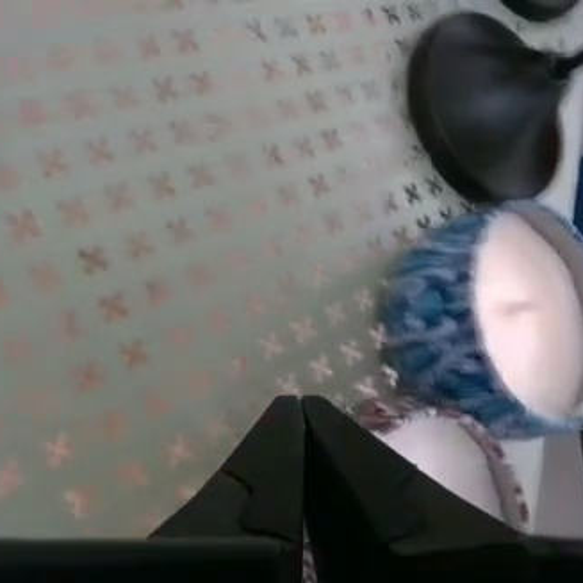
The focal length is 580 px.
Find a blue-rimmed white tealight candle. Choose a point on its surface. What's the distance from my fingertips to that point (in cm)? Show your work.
Where the fingertips would meet: pixel (303, 427), depth: about 11.0 cm
Blue-rimmed white tealight candle: pixel (498, 305), depth: about 15.1 cm
Forward = object depth - fingertip depth = 15.1 - 11.0 = 4.1 cm
Right of the fingertips: about 5.5 cm
Down from the fingertips: about -2.5 cm
Distance = sqrt(forward^2 + right^2 + down^2) = sqrt(4.1^2 + 5.5^2 + (-2.5)^2) = 7.3 cm
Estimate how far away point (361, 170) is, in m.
0.180
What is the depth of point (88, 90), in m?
0.153
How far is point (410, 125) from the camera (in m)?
0.191
